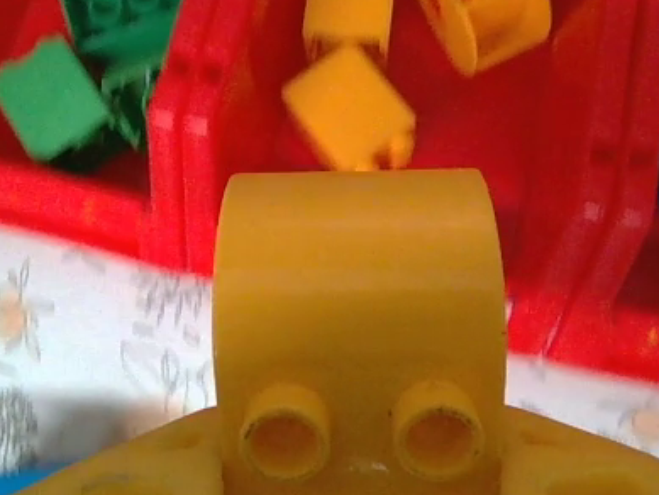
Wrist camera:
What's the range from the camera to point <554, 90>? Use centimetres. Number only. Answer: 22.8
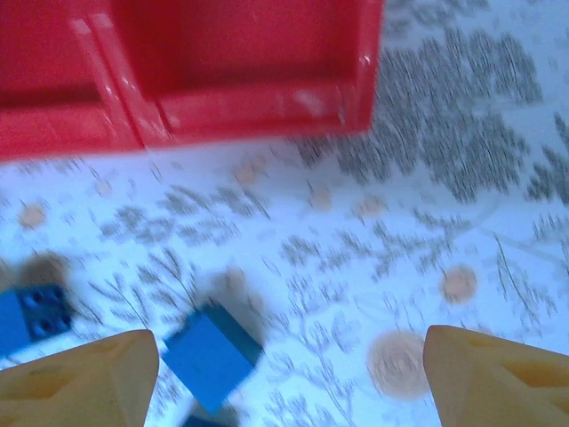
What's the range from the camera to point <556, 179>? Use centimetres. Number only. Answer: 20.1
